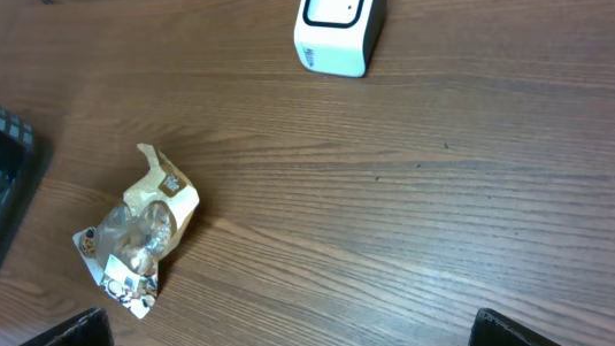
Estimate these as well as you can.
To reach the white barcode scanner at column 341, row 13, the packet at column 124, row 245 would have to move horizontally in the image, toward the right.
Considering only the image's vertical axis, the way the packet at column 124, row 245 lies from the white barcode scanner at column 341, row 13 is down.
